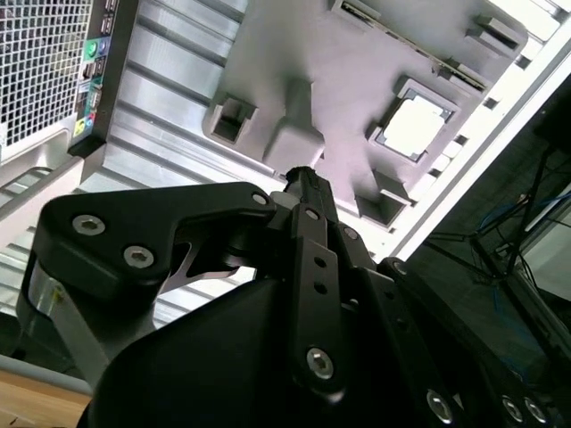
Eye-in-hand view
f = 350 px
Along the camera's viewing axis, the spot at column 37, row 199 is 25.6 cm out.
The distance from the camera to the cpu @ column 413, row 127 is 31.5 cm.
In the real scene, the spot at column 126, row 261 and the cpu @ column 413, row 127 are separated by 29.6 cm, point to point.
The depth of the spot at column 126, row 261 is 7.3 cm.
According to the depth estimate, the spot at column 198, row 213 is 9.7 cm from the camera.
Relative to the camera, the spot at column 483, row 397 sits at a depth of 8.2 cm.
